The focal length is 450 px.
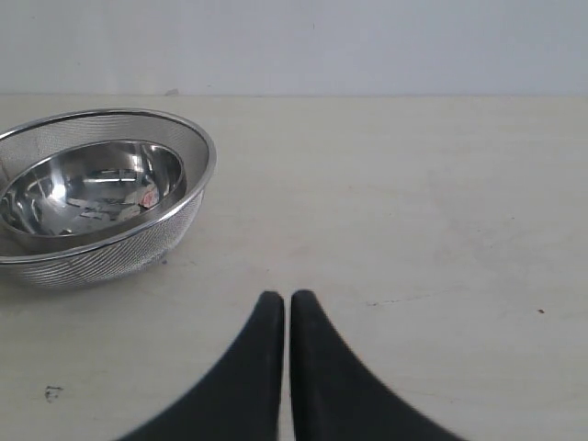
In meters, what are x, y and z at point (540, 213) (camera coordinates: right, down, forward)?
(0.224, 0.010, 0.412)

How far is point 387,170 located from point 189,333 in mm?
272

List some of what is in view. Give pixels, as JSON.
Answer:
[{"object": "strainer", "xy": [179, 197]}]

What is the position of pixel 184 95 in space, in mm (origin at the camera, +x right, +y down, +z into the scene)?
(-165, -163, 691)

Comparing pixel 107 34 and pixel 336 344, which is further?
pixel 107 34

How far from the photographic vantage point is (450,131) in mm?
555

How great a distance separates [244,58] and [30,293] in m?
0.428

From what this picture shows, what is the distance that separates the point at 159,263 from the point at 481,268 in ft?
0.839

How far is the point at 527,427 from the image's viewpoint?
0.250 metres

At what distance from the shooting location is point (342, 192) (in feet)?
1.476

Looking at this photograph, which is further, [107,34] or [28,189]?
[107,34]

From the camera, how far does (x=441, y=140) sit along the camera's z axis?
21.17 inches

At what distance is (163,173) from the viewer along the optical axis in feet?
1.293

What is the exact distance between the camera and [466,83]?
0.633 metres

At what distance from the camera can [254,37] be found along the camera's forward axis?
2.061 ft

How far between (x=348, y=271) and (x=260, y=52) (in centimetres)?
39.9

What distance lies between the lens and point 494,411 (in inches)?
10.18

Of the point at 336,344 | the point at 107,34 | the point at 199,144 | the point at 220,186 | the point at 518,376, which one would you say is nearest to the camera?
the point at 336,344
